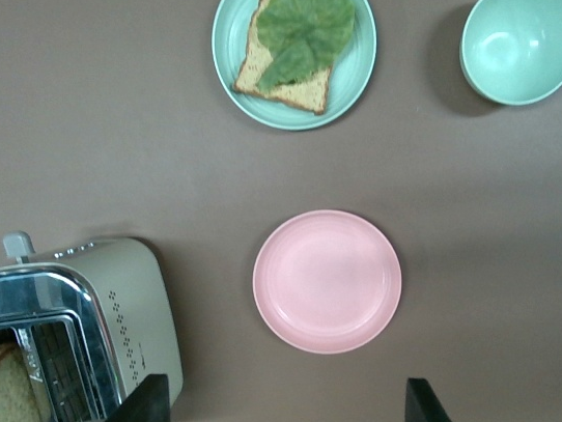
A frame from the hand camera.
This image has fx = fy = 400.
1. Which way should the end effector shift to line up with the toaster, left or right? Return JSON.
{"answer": "left"}
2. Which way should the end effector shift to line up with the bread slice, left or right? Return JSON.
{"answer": "left"}
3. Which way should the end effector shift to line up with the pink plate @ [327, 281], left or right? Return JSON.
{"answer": "right"}
